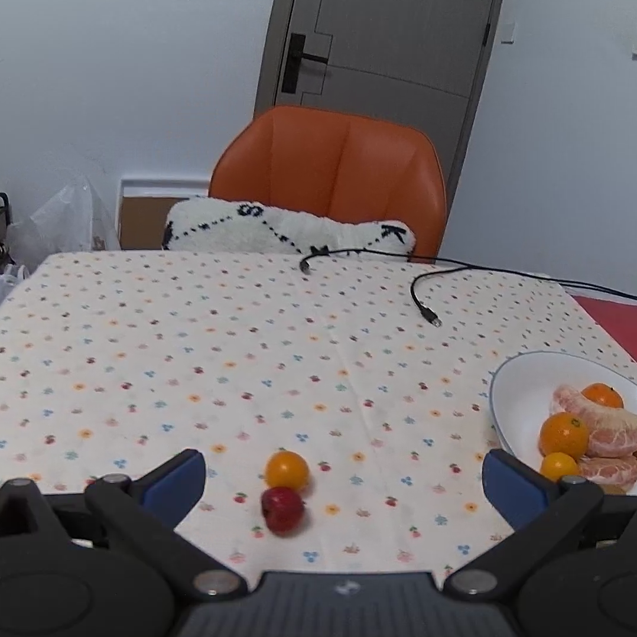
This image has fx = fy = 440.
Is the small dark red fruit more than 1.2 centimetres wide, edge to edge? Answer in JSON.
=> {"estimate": true}
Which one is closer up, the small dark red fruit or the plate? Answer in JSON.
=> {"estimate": "small dark red fruit"}
